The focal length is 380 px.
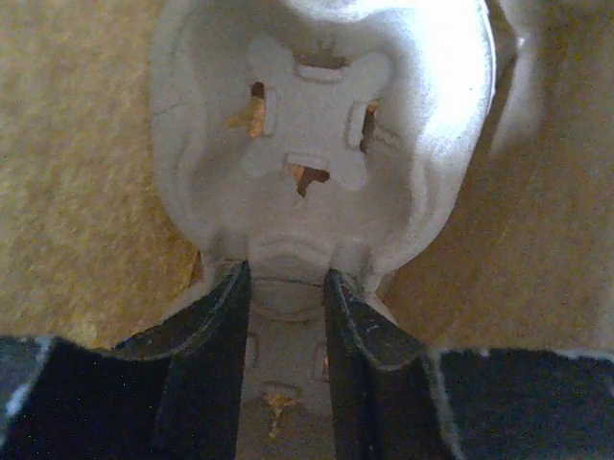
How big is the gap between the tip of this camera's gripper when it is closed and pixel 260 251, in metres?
0.026

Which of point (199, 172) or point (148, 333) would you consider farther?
point (199, 172)

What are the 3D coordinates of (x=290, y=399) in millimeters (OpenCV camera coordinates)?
(-6, 67, 149)

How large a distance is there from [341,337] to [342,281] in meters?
0.037

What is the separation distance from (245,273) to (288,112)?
57 millimetres

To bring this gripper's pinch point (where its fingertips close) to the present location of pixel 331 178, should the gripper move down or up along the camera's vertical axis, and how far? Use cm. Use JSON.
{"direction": "up", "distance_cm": 3.6}

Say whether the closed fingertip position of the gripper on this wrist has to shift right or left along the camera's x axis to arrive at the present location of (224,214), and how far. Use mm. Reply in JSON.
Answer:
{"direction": "left", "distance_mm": 22}

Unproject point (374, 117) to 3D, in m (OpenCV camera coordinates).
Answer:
(0.023, -0.038, 0.124)

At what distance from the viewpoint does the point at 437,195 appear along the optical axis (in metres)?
0.120

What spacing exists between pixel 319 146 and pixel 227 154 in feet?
0.103

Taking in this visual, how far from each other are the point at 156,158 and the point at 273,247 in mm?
47

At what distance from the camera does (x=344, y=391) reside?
0.084 meters

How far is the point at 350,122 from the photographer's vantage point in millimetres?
124

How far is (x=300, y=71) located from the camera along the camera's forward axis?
0.387 ft

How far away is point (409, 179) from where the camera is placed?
0.394ft

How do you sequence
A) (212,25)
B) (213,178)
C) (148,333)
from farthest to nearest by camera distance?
(213,178) > (212,25) > (148,333)

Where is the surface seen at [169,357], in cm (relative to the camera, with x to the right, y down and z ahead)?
(-2.1, 2.0, 5.8)

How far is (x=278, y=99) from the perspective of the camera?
123 mm

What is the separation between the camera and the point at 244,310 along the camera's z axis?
122 mm

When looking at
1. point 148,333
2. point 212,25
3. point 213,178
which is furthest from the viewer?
point 213,178

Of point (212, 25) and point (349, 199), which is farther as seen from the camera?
point (349, 199)

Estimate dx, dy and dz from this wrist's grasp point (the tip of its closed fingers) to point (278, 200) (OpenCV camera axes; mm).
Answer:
(-4, -29, -17)

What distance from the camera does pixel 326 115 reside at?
0.407 ft

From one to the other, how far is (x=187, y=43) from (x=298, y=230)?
6.6 centimetres

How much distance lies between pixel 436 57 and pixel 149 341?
0.340 ft

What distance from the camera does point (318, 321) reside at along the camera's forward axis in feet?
0.467
